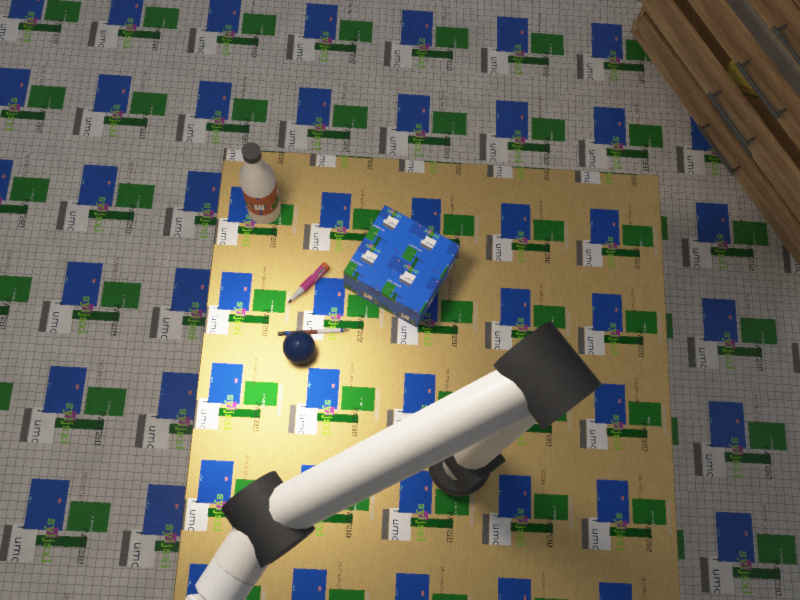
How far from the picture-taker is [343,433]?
152.2 cm

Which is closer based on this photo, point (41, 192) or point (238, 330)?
point (238, 330)

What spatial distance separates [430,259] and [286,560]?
55.3cm

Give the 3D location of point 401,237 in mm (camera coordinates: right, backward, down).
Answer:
(3, -1546, -108)

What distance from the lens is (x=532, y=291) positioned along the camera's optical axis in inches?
63.73

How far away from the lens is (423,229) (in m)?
1.55

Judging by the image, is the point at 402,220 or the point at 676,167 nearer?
the point at 402,220

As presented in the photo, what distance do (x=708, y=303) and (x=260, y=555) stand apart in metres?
1.66

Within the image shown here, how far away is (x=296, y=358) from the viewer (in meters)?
1.51

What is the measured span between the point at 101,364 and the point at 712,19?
171.5 centimetres

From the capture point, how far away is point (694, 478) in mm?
2211

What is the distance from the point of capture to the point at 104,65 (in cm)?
247.3

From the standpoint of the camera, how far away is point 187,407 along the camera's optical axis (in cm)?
219.8

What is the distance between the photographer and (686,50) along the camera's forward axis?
7.418ft

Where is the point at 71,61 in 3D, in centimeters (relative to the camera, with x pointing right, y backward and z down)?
(-90.8, -247.1, -65.9)

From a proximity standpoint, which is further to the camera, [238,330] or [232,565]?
[238,330]

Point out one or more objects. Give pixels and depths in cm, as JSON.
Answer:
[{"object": "marker", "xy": [311, 280], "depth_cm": 158.6}, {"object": "pen", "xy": [315, 331], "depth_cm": 156.6}]

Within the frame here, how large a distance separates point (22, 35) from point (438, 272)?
162.4 cm
